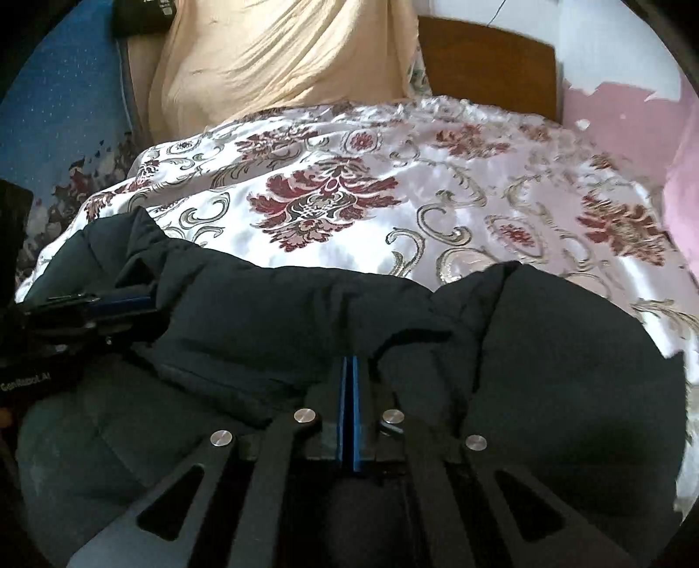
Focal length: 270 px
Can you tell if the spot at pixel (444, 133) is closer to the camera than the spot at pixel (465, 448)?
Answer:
No
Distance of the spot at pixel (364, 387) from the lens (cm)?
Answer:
8.9
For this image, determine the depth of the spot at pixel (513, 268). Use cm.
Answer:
13.5
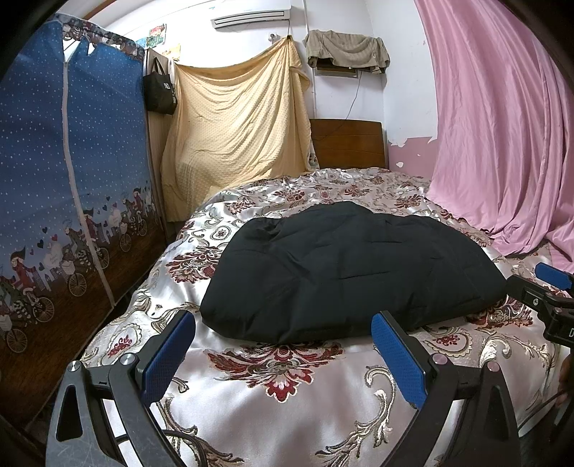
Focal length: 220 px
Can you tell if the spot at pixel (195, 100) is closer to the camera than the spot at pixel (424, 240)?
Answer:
No
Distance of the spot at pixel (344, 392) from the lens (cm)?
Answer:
15.5
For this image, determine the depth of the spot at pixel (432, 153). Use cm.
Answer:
119.9
